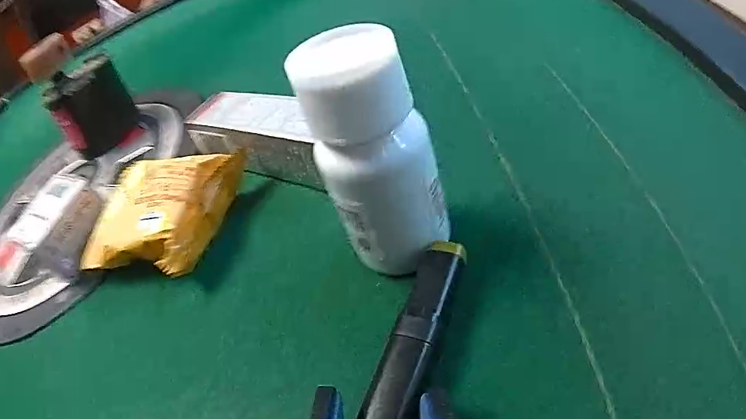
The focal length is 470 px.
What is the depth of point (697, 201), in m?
0.158
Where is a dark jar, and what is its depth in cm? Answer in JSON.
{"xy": [91, 110], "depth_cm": 27.6}
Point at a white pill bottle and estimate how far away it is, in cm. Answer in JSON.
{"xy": [376, 148], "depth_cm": 13.7}
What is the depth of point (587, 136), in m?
0.194
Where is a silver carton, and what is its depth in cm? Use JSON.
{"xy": [252, 133], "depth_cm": 20.8}
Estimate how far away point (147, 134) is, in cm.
29.9
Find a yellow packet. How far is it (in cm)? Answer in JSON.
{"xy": [168, 210], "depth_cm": 19.2}
